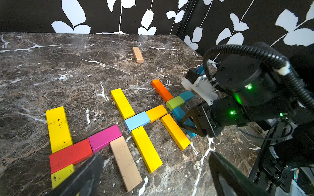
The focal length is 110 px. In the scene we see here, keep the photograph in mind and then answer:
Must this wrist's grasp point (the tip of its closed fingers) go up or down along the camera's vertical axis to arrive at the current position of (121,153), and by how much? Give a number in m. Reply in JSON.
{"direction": "down", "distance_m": 0.060}

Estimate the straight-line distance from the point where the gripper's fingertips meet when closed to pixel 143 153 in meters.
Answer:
0.153

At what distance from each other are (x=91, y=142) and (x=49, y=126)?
8.6 centimetres

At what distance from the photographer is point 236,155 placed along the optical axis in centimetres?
31.3

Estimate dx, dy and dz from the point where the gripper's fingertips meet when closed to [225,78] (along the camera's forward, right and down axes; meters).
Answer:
(0.068, 0.106, -0.074)

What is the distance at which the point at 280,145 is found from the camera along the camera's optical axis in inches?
13.16

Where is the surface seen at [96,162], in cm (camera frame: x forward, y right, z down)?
(8.6, -4.6, 5.0)

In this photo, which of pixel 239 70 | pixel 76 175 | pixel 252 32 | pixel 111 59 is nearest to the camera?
pixel 76 175

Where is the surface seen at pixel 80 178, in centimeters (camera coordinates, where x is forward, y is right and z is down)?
(6.9, -4.6, 4.9)

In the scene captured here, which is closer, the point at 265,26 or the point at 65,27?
the point at 65,27

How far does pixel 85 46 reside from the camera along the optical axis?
0.425m

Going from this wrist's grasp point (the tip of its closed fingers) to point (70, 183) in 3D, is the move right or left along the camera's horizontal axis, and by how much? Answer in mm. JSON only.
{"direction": "left", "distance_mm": 48}

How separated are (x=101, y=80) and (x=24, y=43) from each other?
0.266 m

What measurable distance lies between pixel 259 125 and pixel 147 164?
0.464m

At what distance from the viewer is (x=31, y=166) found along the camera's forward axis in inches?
7.23

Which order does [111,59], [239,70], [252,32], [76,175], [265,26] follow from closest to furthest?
[76,175]
[239,70]
[111,59]
[265,26]
[252,32]

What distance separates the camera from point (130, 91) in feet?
1.141

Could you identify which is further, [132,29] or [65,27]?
[132,29]

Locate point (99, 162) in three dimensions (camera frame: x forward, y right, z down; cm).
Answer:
(9.1, -4.5, 5.2)

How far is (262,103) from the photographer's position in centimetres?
15.6

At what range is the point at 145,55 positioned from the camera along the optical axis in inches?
20.11

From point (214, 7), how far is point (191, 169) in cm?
79.2

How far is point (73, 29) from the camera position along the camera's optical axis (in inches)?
18.98

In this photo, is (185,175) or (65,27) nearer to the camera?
(185,175)

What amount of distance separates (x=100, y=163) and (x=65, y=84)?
29.2 centimetres

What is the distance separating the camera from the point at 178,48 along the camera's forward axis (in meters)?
0.667

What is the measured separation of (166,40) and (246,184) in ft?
2.399
